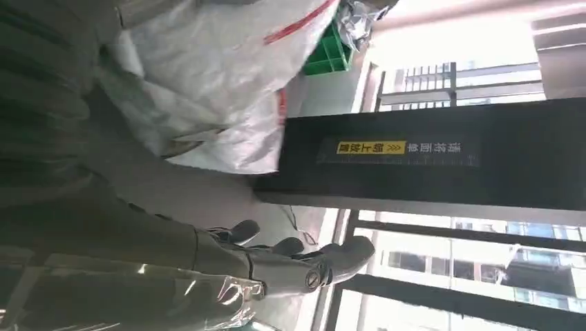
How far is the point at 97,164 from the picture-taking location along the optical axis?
9.82 inches

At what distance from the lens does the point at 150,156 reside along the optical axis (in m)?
0.296
